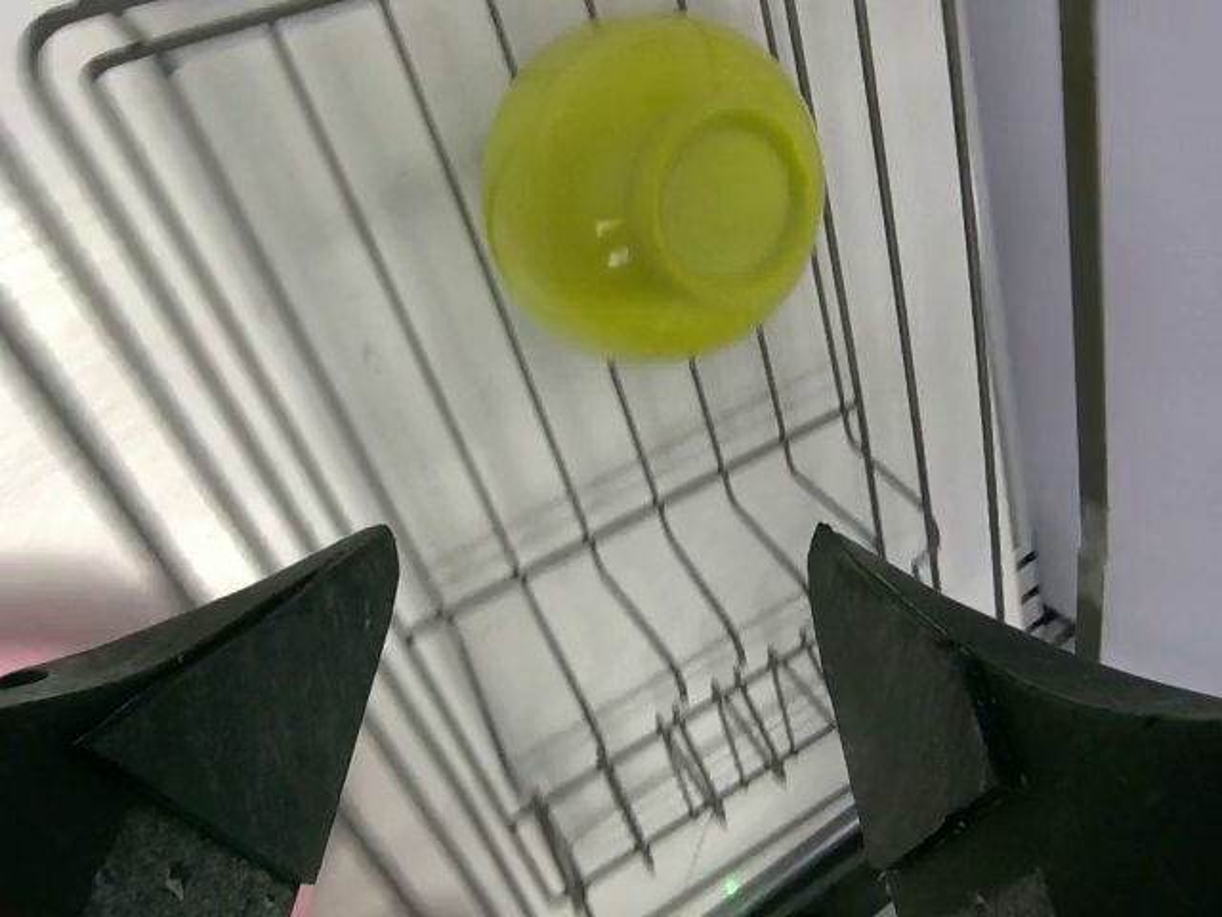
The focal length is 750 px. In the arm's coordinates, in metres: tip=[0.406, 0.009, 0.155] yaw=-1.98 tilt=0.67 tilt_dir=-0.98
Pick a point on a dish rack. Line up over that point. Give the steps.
Dish rack: pixel (600, 726)
Going straight down, the gripper lands at: (462, 392)
Offset right in the picture ~ 0.053 m
Offset up in the picture ~ -0.168 m
Picture right, in the arm's axes = (cos(yaw), sin(yaw)) = (cos(-1.98), sin(-1.98)) = (-0.398, -0.917)
Picture up, in the arm's axes = (-sin(yaw), cos(yaw)) = (0.917, -0.398)
Move = offset right * picture right + offset up * picture up = 0.053 * (-0.398, -0.917) + (-0.168) * (0.917, -0.398) = (-0.175, 0.018) m
New position = tip + move = (0.406, 0.009) + (-0.175, 0.018) = (0.231, 0.027) m
Distance to move = sqrt((-0.175)**2 + 0.018**2) = 0.176 m
Already lined up (within 0.02 m)? 0.176 >= 0.02, so no
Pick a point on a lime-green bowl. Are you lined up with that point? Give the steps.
Lime-green bowl: pixel (655, 167)
Going straight down, the gripper lands at: (462, 392)
Offset right in the picture ~ 0.041 m
Offset up in the picture ~ 0.074 m
Picture right, in the arm's axes = (cos(yaw), sin(yaw)) = (cos(-1.98), sin(-1.98)) = (-0.398, -0.917)
Picture up, in the arm's axes = (-sin(yaw), cos(yaw)) = (0.917, -0.398)
Move = offset right * picture right + offset up * picture up = 0.041 * (-0.398, -0.917) + 0.074 * (0.917, -0.398) = (0.052, -0.067) m
New position = tip + move = (0.406, 0.009) + (0.052, -0.067) = (0.458, -0.058) m
Distance to move = sqrt(0.052**2 + (-0.067)**2) = 0.085 m
Lined up (within 0.02 m)? 0.085 >= 0.02, so no
